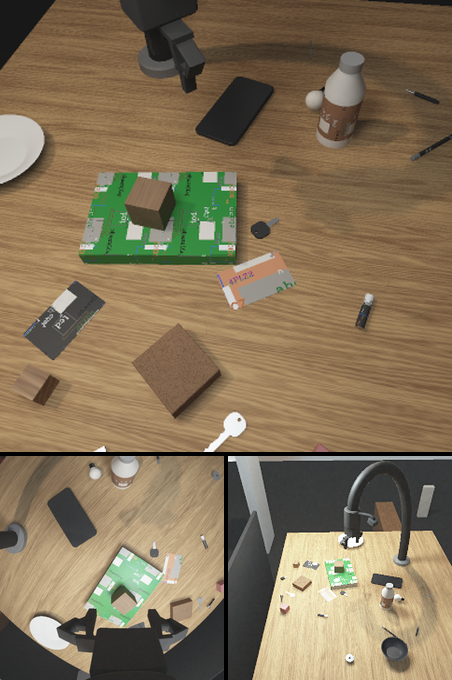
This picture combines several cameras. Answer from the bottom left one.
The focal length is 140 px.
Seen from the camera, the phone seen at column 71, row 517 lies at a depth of 33 centimeters.
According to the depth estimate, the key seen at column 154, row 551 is 36 centimeters from the camera.
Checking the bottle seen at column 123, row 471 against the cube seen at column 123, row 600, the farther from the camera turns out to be the cube.
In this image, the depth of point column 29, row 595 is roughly 39 centimeters.
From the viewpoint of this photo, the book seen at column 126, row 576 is 35 centimeters away.
